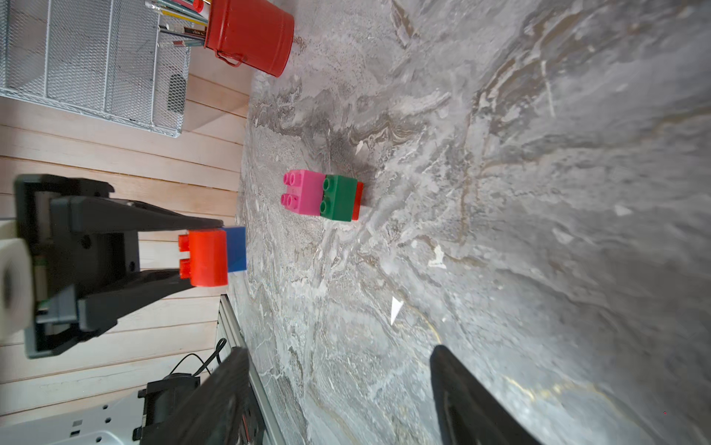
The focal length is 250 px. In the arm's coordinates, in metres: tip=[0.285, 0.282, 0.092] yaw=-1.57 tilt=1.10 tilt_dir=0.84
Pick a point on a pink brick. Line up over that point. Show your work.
Pink brick: at (304, 192)
Going straight down, the gripper lands at: (459, 332)
Error right in the image ≈ -0.085 m
Error up in the image ≈ 0.086 m
Image right, in the arm's axes = (cos(yaw), sin(yaw)) = (cos(-1.57), sin(-1.57)) = (0.001, -1.000)
Image up, in the arm's axes = (-sin(yaw), cos(yaw)) = (1.000, 0.001)
Move = error right × image right + error up × image up = -0.085 × (0.001, -1.000) + 0.086 × (1.000, 0.001) = (0.086, 0.085) m
Goal = tip + move = (0.285, 0.282) + (0.086, 0.085) = (0.371, 0.367) m
Length of the move = √(0.086² + 0.085²) = 0.121 m
Lined up before the move (within 0.02 m)? 0.121 ≥ 0.02, so no
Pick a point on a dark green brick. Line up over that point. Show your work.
Dark green brick: at (340, 198)
Going straight down, the gripper lands at: (459, 332)
Error right in the image ≈ -0.072 m
Error up in the image ≈ 0.083 m
Image right, in the arm's axes = (cos(yaw), sin(yaw)) = (cos(-1.57), sin(-1.57)) = (0.001, -1.000)
Image up, in the arm's axes = (-sin(yaw), cos(yaw)) = (1.000, 0.001)
Move = error right × image right + error up × image up = -0.072 × (0.001, -1.000) + 0.083 × (1.000, 0.001) = (0.083, 0.072) m
Goal = tip + move = (0.285, 0.282) + (0.083, 0.072) = (0.368, 0.354) m
Length of the move = √(0.083² + 0.072²) = 0.110 m
Lined up before the move (within 0.02 m)? 0.110 ≥ 0.02, so no
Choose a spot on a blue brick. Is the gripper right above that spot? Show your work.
Blue brick: at (235, 248)
Going straight down, the gripper lands at: (459, 332)
Error right in the image ≈ -0.103 m
Error up in the image ≈ 0.045 m
Image right, in the arm's axes = (cos(yaw), sin(yaw)) = (cos(-1.57), sin(-1.57)) = (0.001, -1.000)
Image up, in the arm's axes = (-sin(yaw), cos(yaw)) = (1.000, 0.001)
Move = error right × image right + error up × image up = -0.103 × (0.001, -1.000) + 0.045 × (1.000, 0.001) = (0.045, 0.103) m
Goal = tip + move = (0.285, 0.282) + (0.045, 0.103) = (0.330, 0.385) m
Length of the move = √(0.045² + 0.103²) = 0.112 m
Lined up (within 0.02 m)? 0.112 ≥ 0.02, so no
